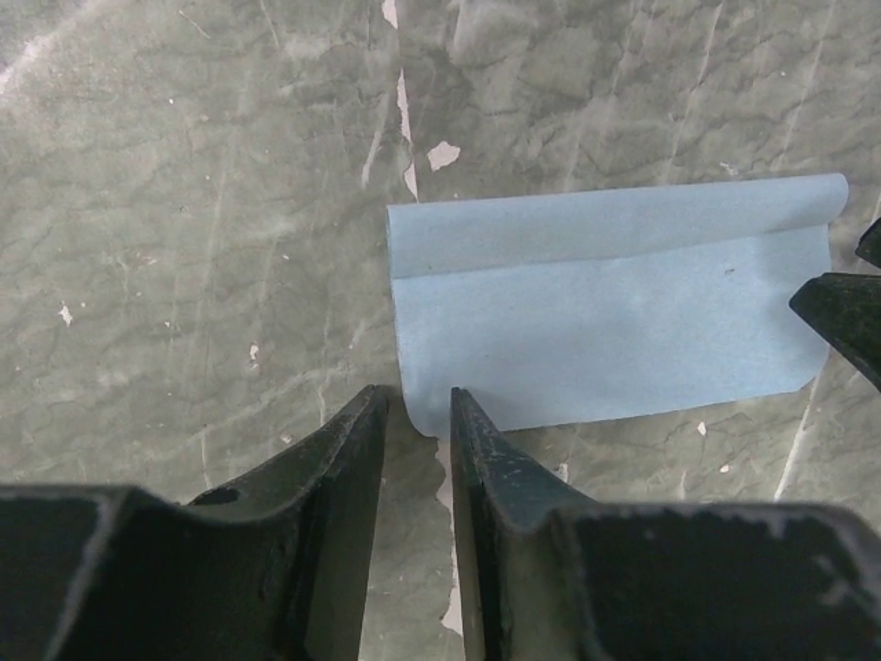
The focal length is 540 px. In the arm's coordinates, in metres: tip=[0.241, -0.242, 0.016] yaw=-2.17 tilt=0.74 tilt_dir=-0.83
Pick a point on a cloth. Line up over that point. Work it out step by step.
Cloth: pixel (606, 317)
Where the gripper would land: (439, 396)
Error right in the picture ≈ 0.049 m
Error up in the picture ≈ 0.022 m
Picture right, in the arm's axes = (cos(yaw), sin(yaw)) = (cos(-2.17), sin(-2.17)) = (-0.564, -0.826)
Picture up, in the arm's axes = (-sin(yaw), cos(yaw)) = (0.826, -0.564)
Move = error right × picture right + error up × picture up = 0.049 × (-0.564, -0.826) + 0.022 × (0.826, -0.564) = (-0.009, -0.053) m
New position = tip + move = (0.241, -0.242) + (-0.009, -0.053) = (0.232, -0.295) m
Length of the move = √((-0.009)² + (-0.053)²) = 0.054 m
Lined up to begin with (within 0.02 m)? 0.054 ≥ 0.02, so no
